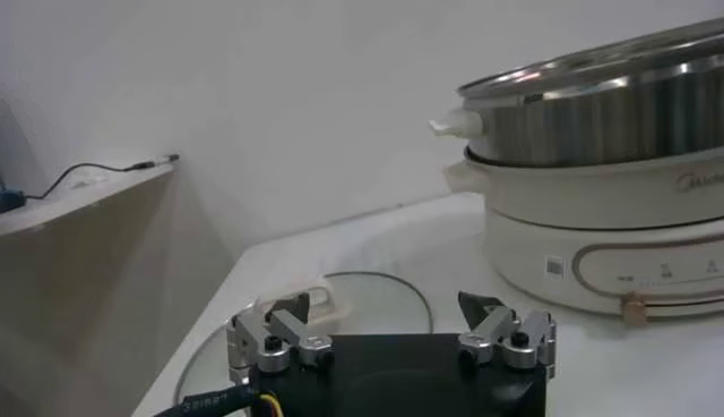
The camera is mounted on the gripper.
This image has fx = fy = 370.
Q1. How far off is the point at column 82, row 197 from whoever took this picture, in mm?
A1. It's about 529 mm away.

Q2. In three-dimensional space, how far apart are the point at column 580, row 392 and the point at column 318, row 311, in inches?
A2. approx 10.0 in

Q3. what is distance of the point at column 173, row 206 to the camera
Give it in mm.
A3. It's about 771 mm away.

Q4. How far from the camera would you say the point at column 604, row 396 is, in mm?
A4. The point at column 604, row 396 sits about 267 mm away.

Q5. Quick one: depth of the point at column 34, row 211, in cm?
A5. 47.5 cm.

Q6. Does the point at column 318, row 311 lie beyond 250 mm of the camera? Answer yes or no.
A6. Yes

